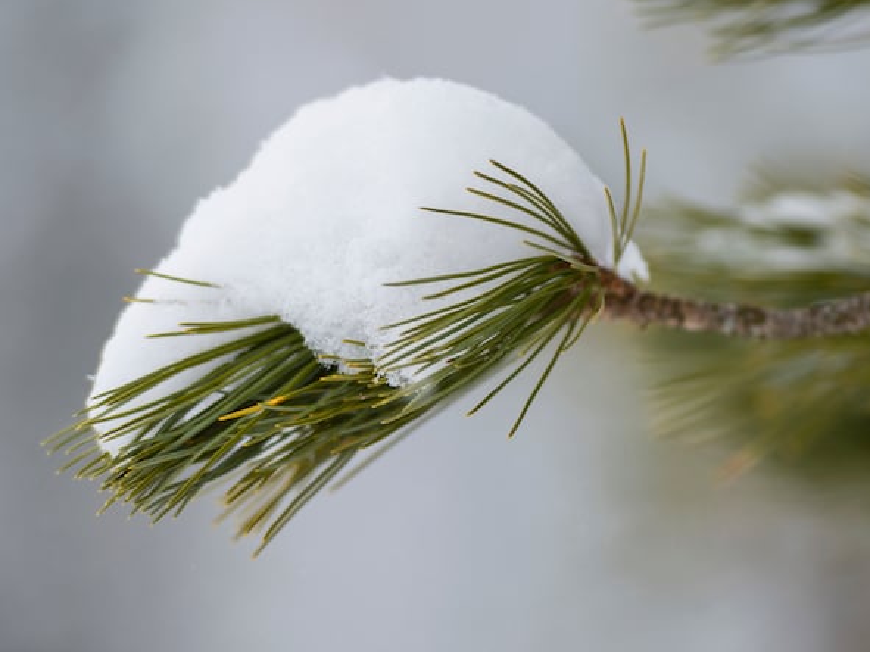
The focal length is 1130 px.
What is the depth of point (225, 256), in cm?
24.7
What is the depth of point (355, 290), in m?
0.237
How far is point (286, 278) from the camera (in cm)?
24.2
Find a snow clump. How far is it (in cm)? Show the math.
Location: (356, 225)
Opposite edges: (105, 349), (564, 142)
Span in pixels = sqrt((564 - 105)^2 + (349 - 142)^2) = 504 px
Real span: about 11.0 cm
Distance = focal length * real span / span in pixels = 1130 * 11.0 / 504 = 24.7 cm
